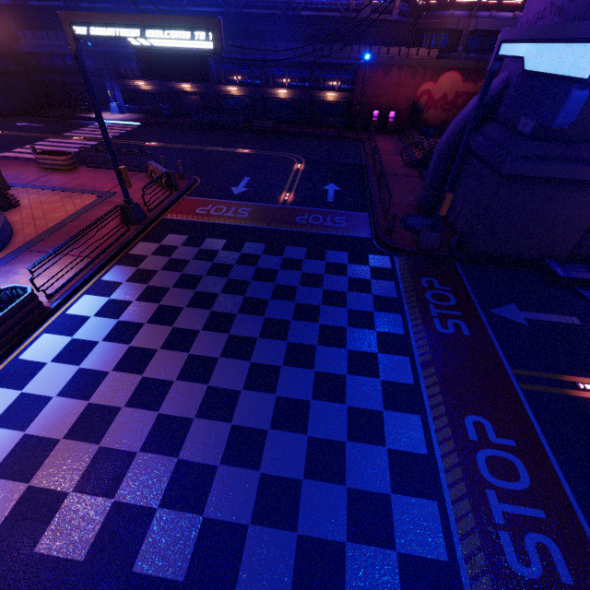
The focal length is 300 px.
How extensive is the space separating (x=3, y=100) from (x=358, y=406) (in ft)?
146

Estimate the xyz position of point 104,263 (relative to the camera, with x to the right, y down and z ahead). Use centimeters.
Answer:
(-745, -124, 1154)

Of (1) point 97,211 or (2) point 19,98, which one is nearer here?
(1) point 97,211

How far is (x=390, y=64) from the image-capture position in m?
27.2

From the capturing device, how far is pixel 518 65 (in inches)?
444

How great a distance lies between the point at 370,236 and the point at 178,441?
37.6ft

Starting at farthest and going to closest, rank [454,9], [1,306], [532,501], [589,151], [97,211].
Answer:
[454,9]
[97,211]
[589,151]
[1,306]
[532,501]

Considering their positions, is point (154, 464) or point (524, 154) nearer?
point (154, 464)

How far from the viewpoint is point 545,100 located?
254 inches

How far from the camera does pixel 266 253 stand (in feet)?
41.6

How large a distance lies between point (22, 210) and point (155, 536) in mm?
16546

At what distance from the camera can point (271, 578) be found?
505 cm

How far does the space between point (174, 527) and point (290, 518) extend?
2179 mm

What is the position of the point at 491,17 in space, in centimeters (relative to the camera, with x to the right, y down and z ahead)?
(1644, -2322, 2464)

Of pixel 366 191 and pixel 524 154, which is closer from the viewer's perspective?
pixel 524 154

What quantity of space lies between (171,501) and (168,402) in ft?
7.31

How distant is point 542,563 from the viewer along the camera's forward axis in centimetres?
531

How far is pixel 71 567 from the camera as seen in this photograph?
5066 millimetres

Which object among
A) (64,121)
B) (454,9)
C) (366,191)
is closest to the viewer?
(366,191)

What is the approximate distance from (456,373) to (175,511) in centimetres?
763

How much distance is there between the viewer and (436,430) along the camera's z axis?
710cm

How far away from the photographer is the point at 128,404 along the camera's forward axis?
24.1 ft

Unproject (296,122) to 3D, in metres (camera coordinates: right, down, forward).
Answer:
(0.13, -16.64, 28.41)
